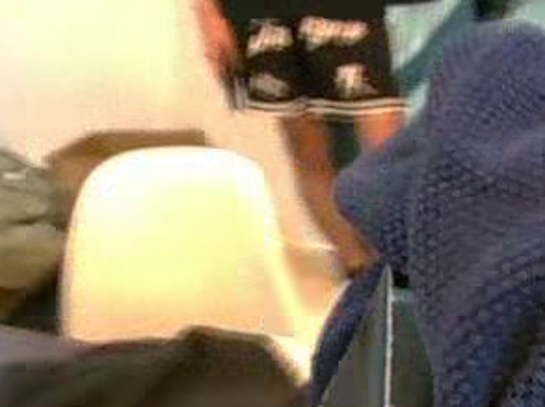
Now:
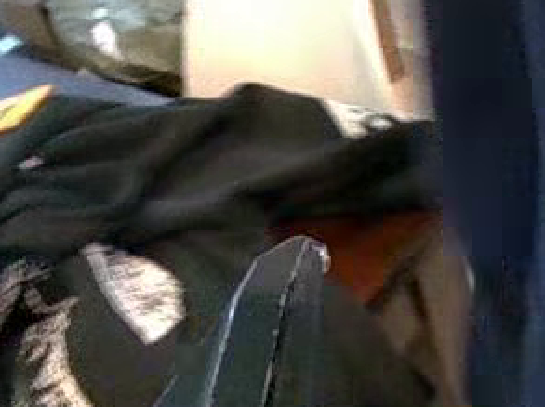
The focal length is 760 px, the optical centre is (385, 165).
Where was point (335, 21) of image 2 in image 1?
[238, 249]
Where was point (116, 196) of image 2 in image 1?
out of view
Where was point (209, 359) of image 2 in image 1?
on the gripper
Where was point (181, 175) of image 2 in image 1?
out of view
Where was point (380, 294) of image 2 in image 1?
out of view
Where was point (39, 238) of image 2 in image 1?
out of view
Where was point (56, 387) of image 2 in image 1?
out of view
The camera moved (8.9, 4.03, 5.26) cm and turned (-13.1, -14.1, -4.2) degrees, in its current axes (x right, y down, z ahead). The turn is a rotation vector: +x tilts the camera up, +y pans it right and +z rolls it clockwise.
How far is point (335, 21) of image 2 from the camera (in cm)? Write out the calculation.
Match in image 1: (238, 249)
Lens distortion: small
Without the rotation = (238, 249) rotated by (13.1, 14.1, 4.2) degrees = (428, 70)
Parallax in x = 428 - 335 = 93 px
Pixels from centre = 428 - 385 = 43 px
Depth = (focal length * move right - pixels from centre * move ahead) / parallax = (760 * 8.9 - 43 * 5.26) / 93 = (6764 - 226.18) / 93 = 6537.82 / 93 = 70.3 cm
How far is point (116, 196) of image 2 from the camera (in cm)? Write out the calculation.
Match in image 1: out of view, so can't triangulate
Estimated depth: about 41.7 cm
